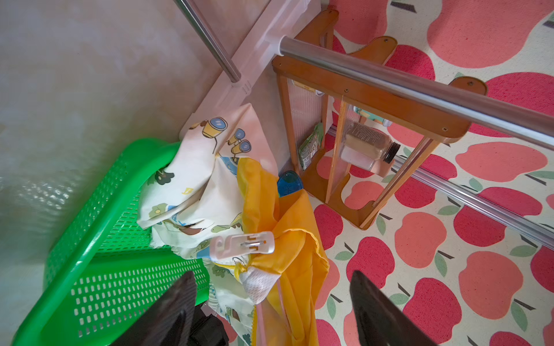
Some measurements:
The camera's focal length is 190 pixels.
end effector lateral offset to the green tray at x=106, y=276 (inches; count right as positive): -9.7
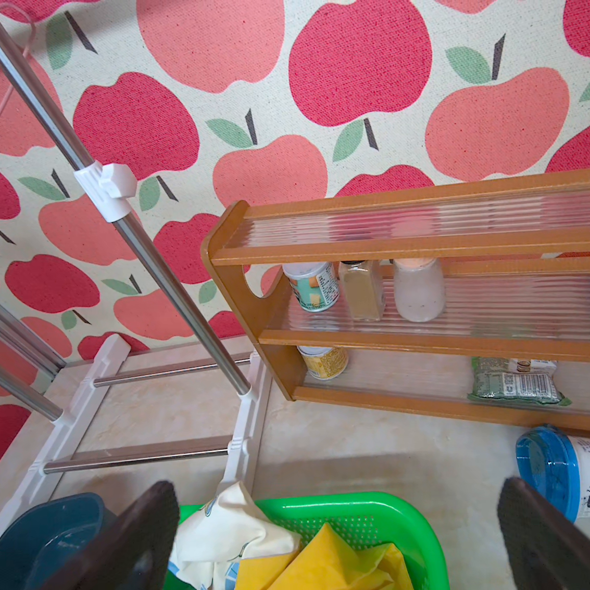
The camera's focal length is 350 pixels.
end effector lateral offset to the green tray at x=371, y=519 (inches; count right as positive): 1.5
